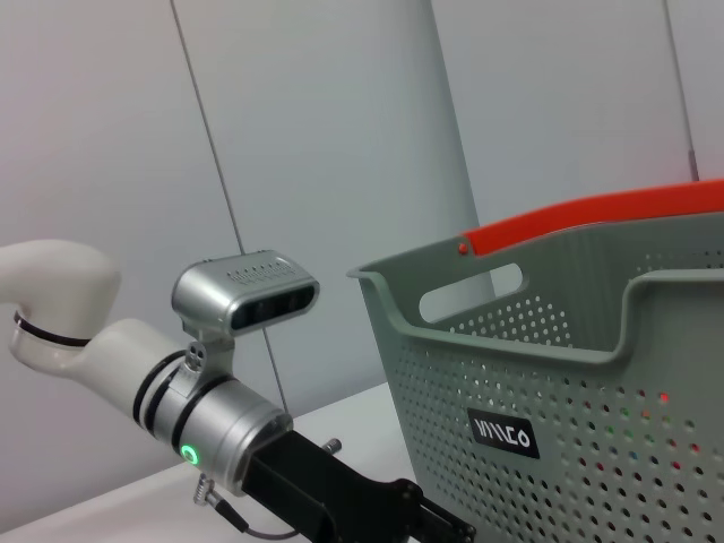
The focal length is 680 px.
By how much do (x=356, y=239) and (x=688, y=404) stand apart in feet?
2.218

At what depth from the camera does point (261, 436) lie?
44.7 centimetres

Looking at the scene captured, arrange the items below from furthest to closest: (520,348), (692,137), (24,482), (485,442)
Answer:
(24,482), (692,137), (485,442), (520,348)

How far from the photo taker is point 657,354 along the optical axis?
283mm

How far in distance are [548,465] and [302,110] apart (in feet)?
2.107

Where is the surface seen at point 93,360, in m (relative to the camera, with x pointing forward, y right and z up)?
(0.497, -0.199, -0.063)

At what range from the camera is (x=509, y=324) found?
60.6 centimetres

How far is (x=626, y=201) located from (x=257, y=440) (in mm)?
365

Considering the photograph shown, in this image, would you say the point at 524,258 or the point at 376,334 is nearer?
the point at 376,334

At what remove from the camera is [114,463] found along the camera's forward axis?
81.7 cm

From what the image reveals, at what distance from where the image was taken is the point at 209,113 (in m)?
0.847

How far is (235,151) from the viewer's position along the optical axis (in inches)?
33.93

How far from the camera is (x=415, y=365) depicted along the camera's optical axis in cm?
46.5

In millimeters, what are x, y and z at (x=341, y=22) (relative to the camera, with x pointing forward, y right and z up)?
(907, -37, 331)

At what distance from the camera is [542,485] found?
373mm

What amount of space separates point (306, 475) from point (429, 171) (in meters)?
0.616

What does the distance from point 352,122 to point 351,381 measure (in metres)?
0.351

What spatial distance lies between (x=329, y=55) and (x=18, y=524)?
67.5cm

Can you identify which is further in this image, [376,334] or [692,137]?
[692,137]

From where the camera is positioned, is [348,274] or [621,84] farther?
[621,84]

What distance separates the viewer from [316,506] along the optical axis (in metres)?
0.415

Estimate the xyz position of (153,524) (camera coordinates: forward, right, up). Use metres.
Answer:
(0.651, -0.203, -0.236)

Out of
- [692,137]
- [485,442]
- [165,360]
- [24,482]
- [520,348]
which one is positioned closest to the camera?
[520,348]
